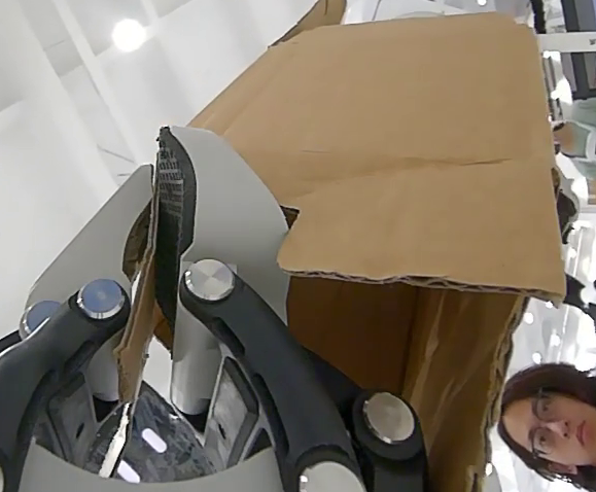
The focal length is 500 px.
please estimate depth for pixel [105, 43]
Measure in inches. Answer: ~145.2 inches.
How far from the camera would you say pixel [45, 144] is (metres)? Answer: ~3.566 metres.
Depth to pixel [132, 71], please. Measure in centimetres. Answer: ~383.9 centimetres.
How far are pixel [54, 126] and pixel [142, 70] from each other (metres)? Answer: ~0.899 metres.
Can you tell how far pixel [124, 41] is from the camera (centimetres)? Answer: ~374.0 centimetres.
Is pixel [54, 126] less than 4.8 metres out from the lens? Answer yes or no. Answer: Yes.
